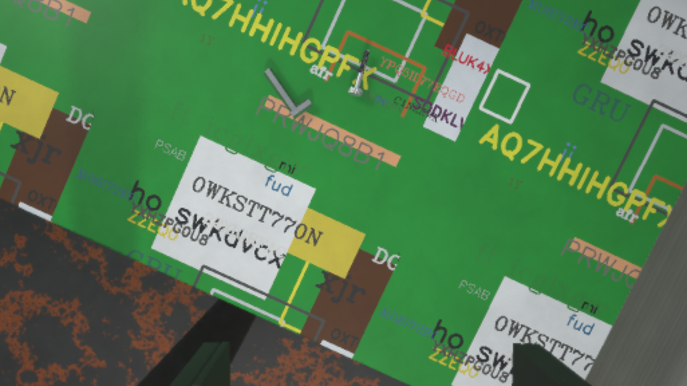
the hex key relative to the jaws, all three axes please
Use cm. Reply in plain English.
I'd say 5.1 centimetres left, 12.5 centimetres up and 25.7 centimetres forward.
Using the camera on the wrist, should the hand be nudged up or down to point right at the bolt? Reply in plain English.
I'd say up.
What is the remaining forward travel for the fingers to reach the bolt? Use cm. Reply in plain English.
About 25.7 centimetres, forward only.
